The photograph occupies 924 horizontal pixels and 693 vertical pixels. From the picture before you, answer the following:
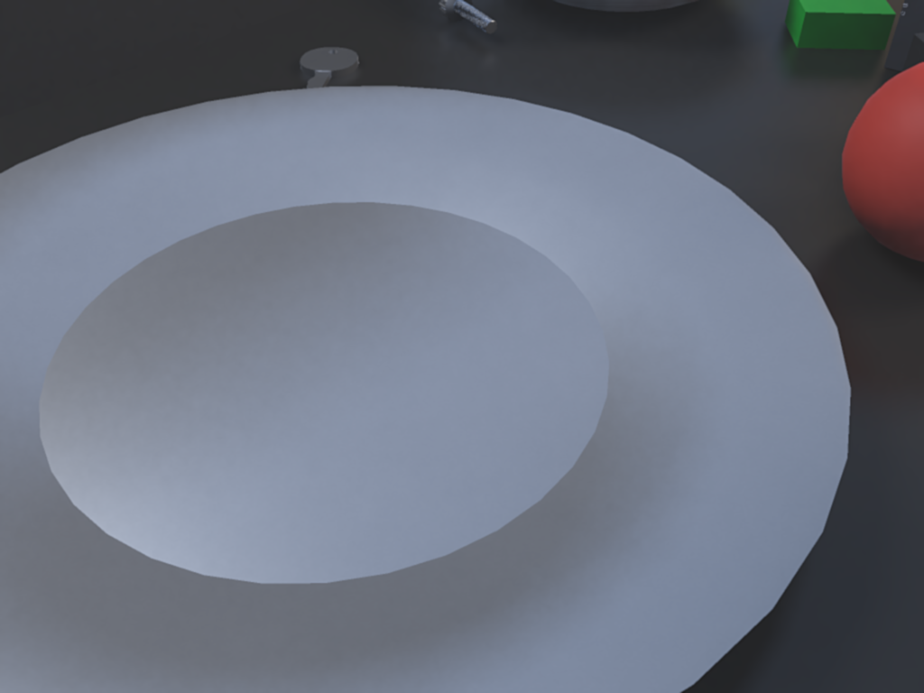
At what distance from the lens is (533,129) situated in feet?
0.996

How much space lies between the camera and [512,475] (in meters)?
0.205

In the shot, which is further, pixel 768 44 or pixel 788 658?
pixel 768 44

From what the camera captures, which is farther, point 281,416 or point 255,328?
point 255,328

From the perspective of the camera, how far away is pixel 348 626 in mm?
171

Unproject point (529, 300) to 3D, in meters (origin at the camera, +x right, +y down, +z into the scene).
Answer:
(0.019, -0.013, 0.254)

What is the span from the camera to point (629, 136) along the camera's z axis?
0.965ft

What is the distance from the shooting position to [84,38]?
0.711m

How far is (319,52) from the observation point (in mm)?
385

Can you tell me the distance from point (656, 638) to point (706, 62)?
28.9 centimetres

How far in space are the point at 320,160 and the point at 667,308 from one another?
0.423 ft

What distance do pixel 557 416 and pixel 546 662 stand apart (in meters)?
0.072

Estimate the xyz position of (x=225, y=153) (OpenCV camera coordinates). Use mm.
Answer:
(-78, -64, 301)

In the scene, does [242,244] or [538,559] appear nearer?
[538,559]

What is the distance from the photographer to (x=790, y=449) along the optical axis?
0.194m

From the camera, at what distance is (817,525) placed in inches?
6.91

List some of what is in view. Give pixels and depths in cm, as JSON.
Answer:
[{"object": "key", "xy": [328, 65], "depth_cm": 37.5}, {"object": "bolt", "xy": [466, 13], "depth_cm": 40.4}]

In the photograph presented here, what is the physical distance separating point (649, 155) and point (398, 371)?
0.114m
